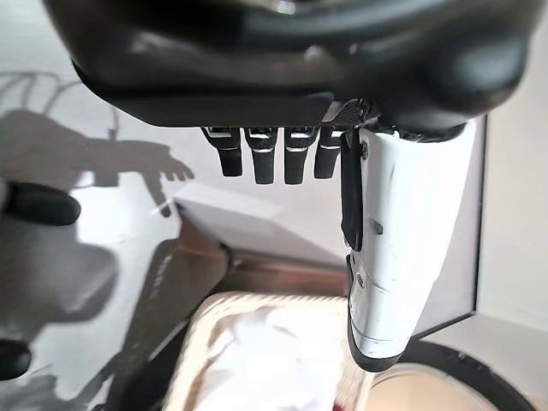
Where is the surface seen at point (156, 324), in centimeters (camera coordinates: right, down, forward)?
(-27.8, 26.9, 60.3)

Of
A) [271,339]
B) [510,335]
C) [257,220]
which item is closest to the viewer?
[271,339]

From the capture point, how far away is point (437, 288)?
1.302 meters

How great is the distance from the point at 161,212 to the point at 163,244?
70 millimetres

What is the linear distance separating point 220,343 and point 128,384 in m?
0.429

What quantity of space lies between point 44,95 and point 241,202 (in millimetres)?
432

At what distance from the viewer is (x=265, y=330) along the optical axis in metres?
0.272

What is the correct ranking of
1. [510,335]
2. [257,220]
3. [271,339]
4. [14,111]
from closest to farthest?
[271,339] → [14,111] → [257,220] → [510,335]

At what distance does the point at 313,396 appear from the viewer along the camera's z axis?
0.334 metres

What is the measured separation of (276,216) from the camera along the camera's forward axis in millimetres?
776

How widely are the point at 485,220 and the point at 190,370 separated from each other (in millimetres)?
1626

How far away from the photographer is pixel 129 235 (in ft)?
1.853

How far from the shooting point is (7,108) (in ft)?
1.483

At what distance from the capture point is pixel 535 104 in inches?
48.61

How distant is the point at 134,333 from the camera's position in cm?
57.9

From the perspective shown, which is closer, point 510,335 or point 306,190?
point 306,190

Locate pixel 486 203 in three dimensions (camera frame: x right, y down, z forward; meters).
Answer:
(1.043, 0.011, 1.423)

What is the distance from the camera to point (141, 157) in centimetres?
57.2

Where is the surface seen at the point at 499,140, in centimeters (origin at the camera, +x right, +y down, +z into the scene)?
(105.4, -29.5, 135.1)

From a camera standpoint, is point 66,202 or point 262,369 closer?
point 262,369

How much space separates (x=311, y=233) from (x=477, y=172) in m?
1.071

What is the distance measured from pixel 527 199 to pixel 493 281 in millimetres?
448
